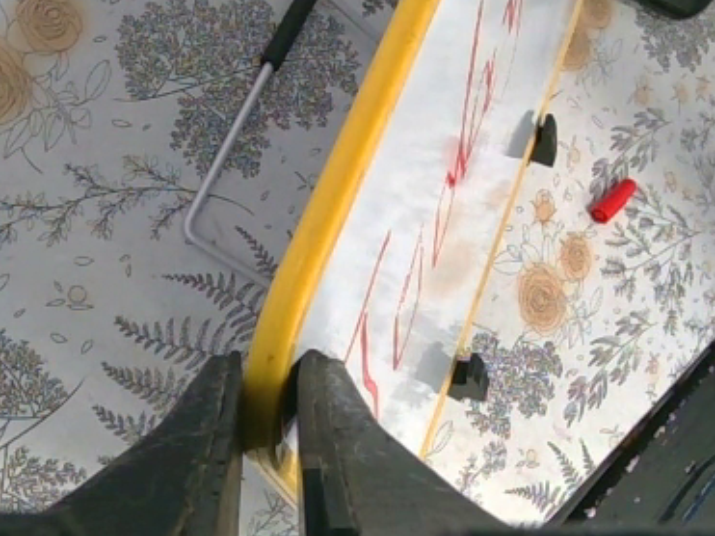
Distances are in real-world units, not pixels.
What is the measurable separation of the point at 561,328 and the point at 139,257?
10.54 inches

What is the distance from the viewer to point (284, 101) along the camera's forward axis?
40.2 cm

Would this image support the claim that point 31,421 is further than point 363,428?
Yes

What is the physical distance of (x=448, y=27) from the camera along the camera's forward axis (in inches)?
6.87

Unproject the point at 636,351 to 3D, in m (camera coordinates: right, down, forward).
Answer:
(0.178, 0.054, 0.546)

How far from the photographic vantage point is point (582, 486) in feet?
1.65

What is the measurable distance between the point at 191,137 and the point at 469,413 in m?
0.21

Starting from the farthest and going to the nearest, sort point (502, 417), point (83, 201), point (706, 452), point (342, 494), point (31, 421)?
point (706, 452)
point (502, 417)
point (83, 201)
point (31, 421)
point (342, 494)

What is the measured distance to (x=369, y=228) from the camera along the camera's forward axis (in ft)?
0.52

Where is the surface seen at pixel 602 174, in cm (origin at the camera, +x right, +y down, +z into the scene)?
(15.5, -6.0, 54.4)

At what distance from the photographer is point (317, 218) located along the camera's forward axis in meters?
0.14

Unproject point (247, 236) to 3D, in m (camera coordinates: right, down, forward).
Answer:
(-0.052, -0.015, 0.381)

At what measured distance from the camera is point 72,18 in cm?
34.1

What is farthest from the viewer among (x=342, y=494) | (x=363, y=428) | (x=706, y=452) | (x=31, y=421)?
(x=706, y=452)

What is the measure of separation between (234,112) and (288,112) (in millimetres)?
30

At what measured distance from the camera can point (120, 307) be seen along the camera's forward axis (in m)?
0.34

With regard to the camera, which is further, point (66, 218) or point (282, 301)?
point (66, 218)

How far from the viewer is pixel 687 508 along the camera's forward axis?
556 millimetres

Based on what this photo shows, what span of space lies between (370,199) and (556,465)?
1.234 ft

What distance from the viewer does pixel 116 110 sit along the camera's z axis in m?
0.35

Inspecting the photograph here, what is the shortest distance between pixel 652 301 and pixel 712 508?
14.5 cm

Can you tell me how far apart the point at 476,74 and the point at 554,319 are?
0.976 feet

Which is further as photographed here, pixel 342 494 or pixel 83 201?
pixel 83 201
